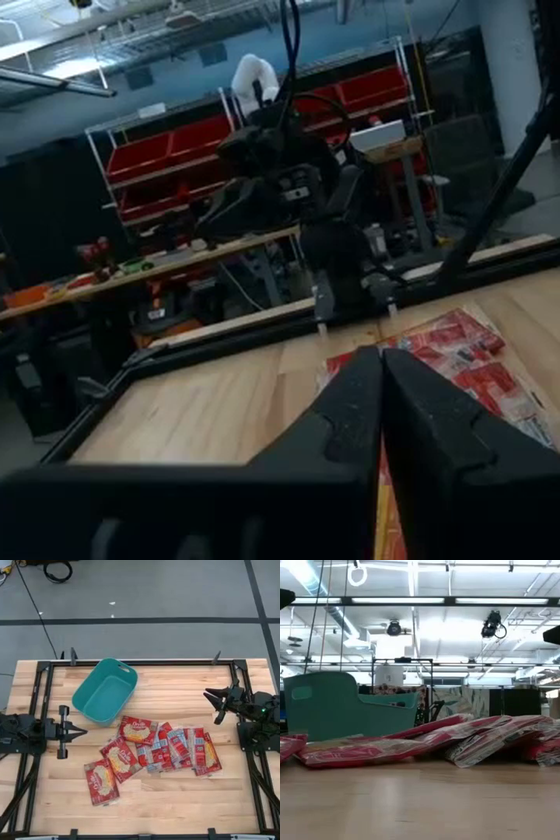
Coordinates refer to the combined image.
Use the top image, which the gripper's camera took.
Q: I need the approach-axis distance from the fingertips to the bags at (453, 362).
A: 34.2 cm
